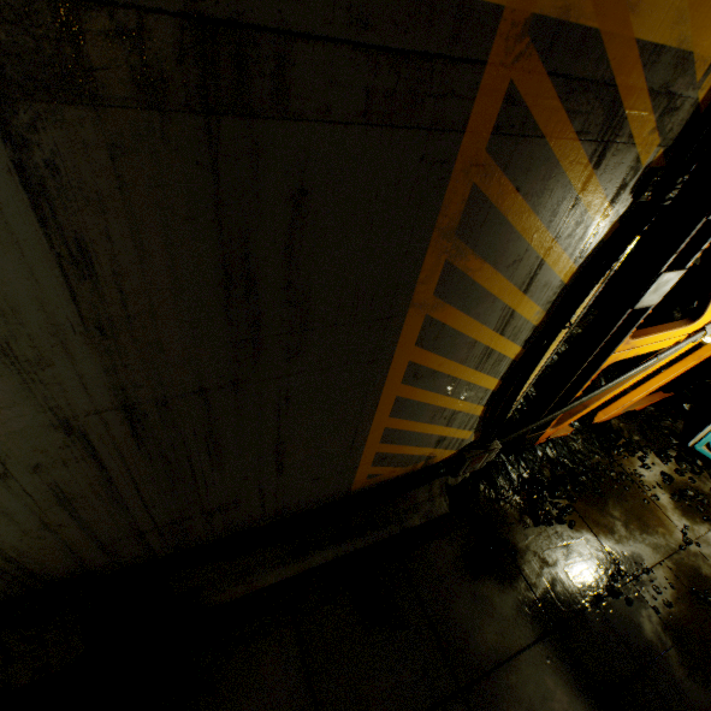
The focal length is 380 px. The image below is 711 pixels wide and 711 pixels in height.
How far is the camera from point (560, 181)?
2.44m

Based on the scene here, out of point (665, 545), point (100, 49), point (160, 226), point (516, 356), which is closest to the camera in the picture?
point (100, 49)

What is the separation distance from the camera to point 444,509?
5684mm

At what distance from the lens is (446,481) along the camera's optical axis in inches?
227

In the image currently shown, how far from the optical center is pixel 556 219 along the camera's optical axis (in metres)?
2.68

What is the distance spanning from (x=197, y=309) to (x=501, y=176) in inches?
73.9

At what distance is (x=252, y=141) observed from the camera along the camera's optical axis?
5.27 ft

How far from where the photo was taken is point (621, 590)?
5257 millimetres

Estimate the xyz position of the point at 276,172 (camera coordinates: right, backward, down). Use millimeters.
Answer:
(-353, -1732, -819)

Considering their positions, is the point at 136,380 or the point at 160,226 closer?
the point at 160,226

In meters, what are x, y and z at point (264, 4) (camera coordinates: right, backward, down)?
(-0.31, -1.33, -1.20)

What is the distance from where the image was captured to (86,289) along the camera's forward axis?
177cm

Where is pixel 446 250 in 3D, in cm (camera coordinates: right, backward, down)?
(59, -248, -68)

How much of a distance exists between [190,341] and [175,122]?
1111mm

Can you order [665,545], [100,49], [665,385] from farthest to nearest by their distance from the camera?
1. [665,385]
2. [665,545]
3. [100,49]

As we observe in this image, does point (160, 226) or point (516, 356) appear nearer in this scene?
point (160, 226)

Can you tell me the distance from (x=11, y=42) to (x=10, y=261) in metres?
0.78

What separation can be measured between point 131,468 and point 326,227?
7.21 ft

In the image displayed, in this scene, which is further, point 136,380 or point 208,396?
point 208,396

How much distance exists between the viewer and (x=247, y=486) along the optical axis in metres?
3.61

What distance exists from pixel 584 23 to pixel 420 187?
3.33 feet

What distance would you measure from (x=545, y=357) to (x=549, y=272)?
1.41 m

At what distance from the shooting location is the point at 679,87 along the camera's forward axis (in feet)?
7.48
